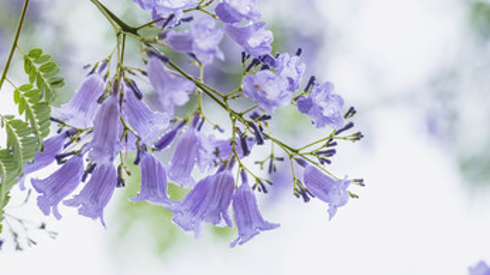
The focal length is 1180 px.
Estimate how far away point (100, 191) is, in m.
0.688
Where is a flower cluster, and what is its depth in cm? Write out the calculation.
Pixel: (181, 119)
Edges: (28, 167), (331, 88)
Size in the image = √((331 - 28)² + (167 - 88)²) = 313 px
True size ≈ 18.0 cm
Depth = focal length × true size / size in the image = 1180 × 18.0 / 313 = 67.9 cm
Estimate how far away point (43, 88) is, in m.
0.668
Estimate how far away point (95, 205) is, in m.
0.687
